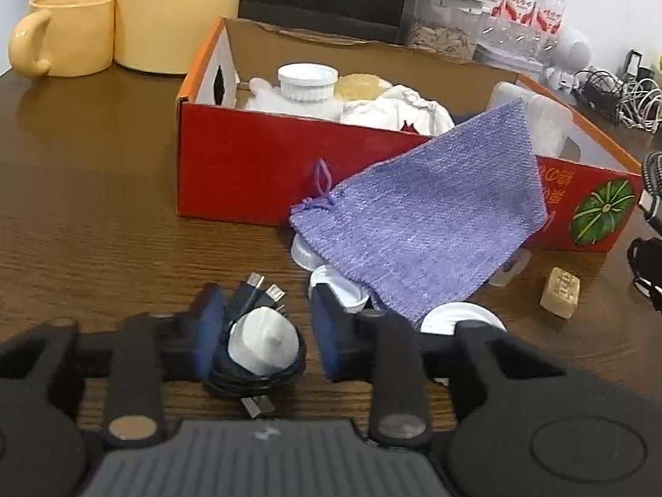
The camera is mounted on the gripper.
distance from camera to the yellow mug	41.1cm
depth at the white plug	15.4cm
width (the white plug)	2.5cm
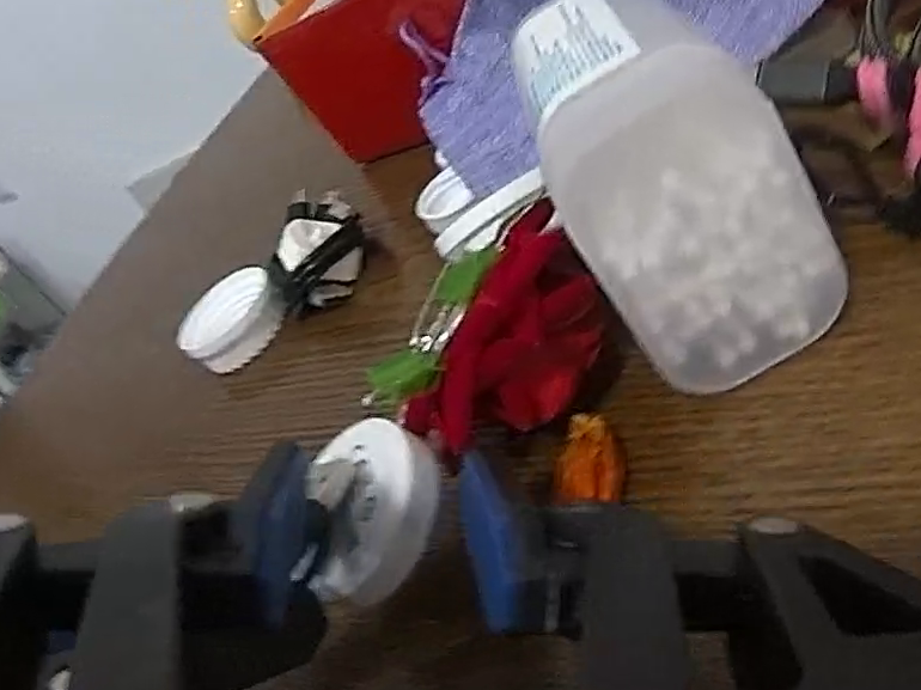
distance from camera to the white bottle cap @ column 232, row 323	30.9cm
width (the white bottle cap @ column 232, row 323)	3.9cm
